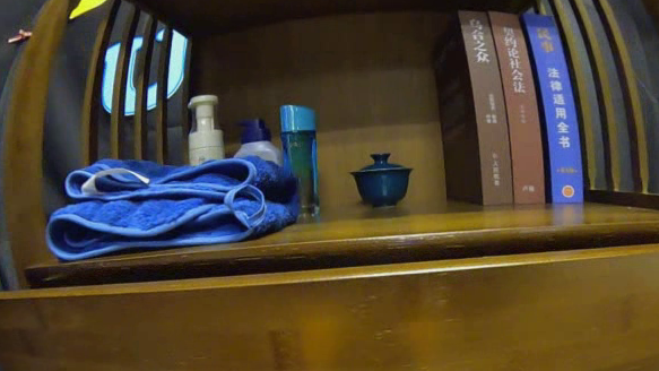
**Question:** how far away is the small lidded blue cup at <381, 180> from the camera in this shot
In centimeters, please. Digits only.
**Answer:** 42.5

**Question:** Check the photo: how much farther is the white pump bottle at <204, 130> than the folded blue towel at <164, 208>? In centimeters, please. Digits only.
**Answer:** 20.6

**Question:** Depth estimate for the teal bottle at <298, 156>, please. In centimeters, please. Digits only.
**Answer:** 41.2

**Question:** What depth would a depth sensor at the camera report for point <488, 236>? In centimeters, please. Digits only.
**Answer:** 17.4

